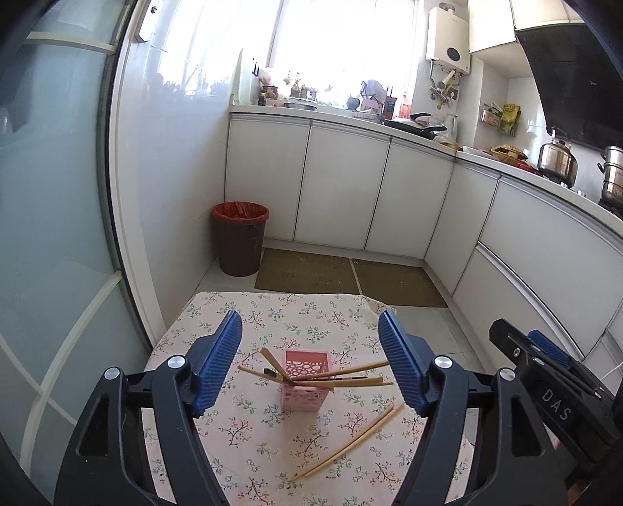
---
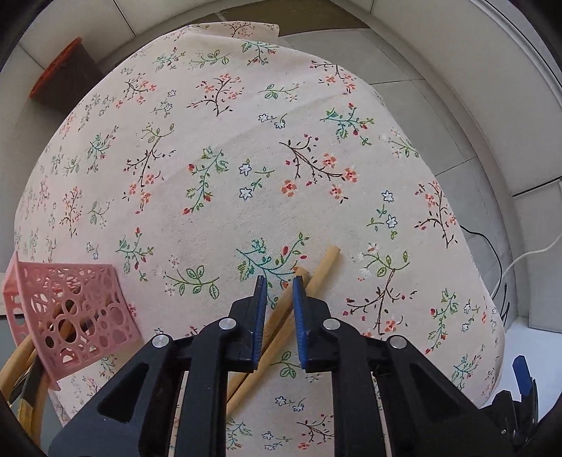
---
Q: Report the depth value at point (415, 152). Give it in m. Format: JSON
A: {"answer_m": 0.148}
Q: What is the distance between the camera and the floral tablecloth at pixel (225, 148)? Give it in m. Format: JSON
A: {"answer_m": 0.151}
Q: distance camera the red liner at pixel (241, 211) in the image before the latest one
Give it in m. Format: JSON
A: {"answer_m": 1.139}
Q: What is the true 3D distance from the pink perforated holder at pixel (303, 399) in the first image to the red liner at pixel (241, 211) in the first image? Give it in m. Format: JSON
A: {"answer_m": 0.982}
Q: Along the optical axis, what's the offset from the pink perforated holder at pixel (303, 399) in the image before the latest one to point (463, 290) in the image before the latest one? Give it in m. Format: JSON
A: {"answer_m": 0.628}
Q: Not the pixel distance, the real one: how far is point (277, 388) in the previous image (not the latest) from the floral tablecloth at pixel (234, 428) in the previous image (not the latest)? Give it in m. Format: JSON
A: {"answer_m": 0.117}
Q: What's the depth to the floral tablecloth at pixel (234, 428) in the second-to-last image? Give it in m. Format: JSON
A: {"answer_m": 0.300}
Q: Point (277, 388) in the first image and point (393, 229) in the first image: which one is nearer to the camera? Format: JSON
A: {"answer": "point (277, 388) in the first image"}
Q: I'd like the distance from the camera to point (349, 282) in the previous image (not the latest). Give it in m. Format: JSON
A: {"answer_m": 1.195}
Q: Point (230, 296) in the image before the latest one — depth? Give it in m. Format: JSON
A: {"answer_m": 0.583}
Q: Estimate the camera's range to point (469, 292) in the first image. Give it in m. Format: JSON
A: {"answer_m": 0.910}
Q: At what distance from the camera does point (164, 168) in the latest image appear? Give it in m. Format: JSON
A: {"answer_m": 0.151}
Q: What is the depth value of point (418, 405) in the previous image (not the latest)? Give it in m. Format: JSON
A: {"answer_m": 0.069}
